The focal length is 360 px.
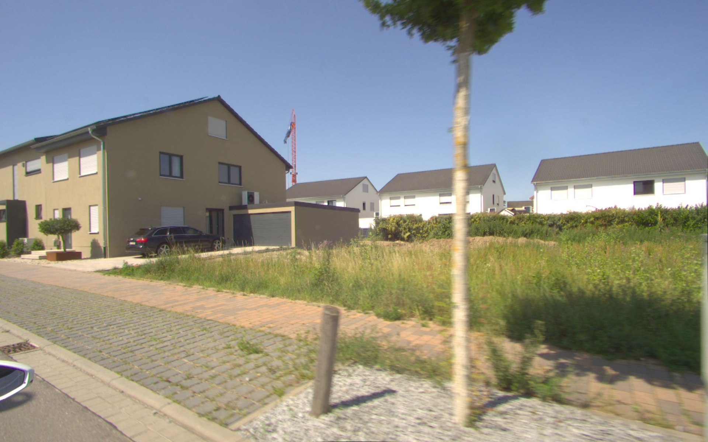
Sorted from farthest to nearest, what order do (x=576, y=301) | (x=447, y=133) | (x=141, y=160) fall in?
(x=141, y=160) → (x=576, y=301) → (x=447, y=133)

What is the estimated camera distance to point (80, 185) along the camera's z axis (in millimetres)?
19079

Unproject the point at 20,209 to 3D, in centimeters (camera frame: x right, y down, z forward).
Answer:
(-2062, -110, 2235)

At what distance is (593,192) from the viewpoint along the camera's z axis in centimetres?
3646

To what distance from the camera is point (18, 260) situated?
17169mm

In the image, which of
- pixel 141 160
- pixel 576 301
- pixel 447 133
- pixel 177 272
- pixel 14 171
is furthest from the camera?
pixel 14 171

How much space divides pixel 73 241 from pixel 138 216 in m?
4.16

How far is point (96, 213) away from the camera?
18266 millimetres

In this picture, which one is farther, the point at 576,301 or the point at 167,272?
the point at 167,272

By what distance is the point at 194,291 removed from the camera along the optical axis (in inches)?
330

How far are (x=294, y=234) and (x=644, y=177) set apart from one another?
111ft

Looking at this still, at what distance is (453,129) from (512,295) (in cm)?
446

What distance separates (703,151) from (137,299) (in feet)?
155

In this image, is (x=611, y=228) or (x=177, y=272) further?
(x=611, y=228)

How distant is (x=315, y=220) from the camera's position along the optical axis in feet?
73.9

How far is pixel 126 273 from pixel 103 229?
8.28 m

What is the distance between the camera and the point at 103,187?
58.3 ft

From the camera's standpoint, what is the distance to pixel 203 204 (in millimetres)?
22056

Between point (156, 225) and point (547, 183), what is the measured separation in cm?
3683

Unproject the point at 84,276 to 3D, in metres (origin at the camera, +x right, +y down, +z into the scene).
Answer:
(-8.40, 1.46, 11.25)

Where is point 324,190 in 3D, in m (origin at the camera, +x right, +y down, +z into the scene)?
(-4.75, -5.77, 57.78)

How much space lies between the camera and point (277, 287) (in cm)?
804

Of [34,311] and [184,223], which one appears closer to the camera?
[34,311]
